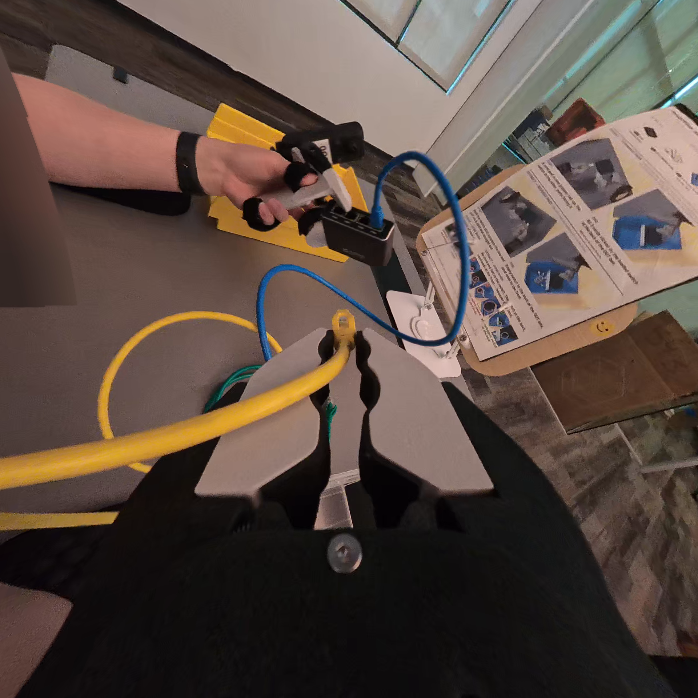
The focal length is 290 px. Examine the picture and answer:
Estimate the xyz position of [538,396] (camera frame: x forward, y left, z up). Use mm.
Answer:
(2486, -1610, -403)

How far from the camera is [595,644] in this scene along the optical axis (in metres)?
0.042

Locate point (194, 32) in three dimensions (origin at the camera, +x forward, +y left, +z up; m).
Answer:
(2.025, 1.070, 2.188)

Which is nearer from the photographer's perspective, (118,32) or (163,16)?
(118,32)

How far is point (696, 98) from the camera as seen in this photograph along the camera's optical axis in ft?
12.393

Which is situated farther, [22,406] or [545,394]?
[545,394]

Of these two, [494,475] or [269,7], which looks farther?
[269,7]

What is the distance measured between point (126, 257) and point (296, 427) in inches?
17.83

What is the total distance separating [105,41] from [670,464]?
212.24 inches

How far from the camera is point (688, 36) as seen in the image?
3.077m

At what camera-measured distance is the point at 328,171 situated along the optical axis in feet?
1.087

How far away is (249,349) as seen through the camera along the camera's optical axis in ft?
1.417

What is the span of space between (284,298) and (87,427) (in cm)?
31.4

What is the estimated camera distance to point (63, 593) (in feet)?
0.744

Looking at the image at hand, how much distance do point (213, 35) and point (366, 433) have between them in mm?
3135

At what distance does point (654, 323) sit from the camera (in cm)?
202.0

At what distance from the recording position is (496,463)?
6.9 centimetres

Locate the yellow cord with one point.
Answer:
[226, 419]
